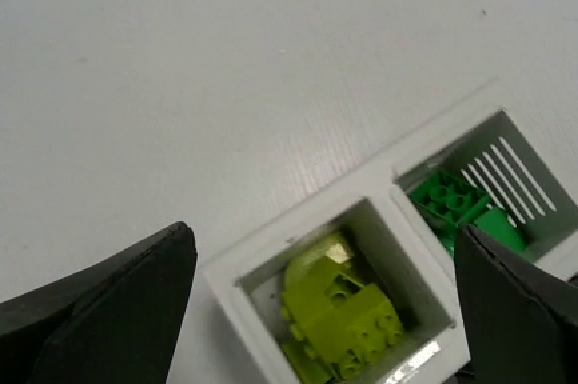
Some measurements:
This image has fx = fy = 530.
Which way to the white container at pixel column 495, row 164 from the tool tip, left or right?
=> right
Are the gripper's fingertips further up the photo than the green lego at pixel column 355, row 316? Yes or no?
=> yes
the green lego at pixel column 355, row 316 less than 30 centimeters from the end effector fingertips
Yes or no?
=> yes
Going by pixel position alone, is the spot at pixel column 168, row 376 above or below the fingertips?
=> below
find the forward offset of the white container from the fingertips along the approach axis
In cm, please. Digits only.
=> 12.7
